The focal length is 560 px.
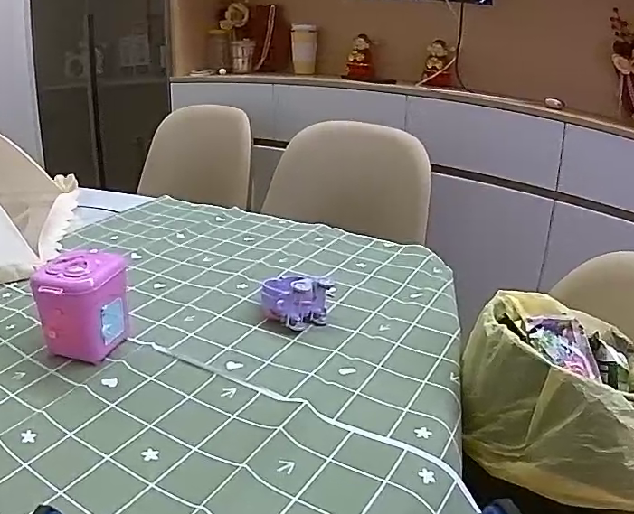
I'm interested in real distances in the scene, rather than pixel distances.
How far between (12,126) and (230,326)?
2122 mm

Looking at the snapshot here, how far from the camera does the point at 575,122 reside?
124.3 cm

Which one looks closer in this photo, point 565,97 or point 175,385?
point 175,385

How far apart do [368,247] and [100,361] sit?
1.493 feet

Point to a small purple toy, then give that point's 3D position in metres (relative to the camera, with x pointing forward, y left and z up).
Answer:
(296, 299), at (0.589, 0.022, -0.045)

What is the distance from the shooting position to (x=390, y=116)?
1.490 metres

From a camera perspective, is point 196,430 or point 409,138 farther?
point 409,138

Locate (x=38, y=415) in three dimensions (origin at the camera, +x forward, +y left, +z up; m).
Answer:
(0.434, 0.247, -0.133)

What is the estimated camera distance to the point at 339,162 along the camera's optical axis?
129.4cm

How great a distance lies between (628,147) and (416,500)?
1163 mm

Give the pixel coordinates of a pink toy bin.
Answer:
(79, 308)

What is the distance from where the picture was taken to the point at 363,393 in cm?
49.6

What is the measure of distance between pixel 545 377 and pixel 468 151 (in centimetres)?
105.5

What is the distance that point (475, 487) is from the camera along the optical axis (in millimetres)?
495

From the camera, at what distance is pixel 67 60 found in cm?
205.3

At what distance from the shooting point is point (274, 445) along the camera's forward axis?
418 mm

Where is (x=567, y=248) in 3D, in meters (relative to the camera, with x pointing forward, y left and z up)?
(1.334, -0.643, 0.044)

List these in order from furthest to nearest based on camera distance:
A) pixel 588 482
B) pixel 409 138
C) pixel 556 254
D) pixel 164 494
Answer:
pixel 556 254, pixel 409 138, pixel 588 482, pixel 164 494

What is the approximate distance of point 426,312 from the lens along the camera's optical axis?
0.653 meters

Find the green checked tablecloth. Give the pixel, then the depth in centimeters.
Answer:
[113,478], 37.4 centimeters

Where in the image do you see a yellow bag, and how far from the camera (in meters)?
(565, 424), 0.421 meters
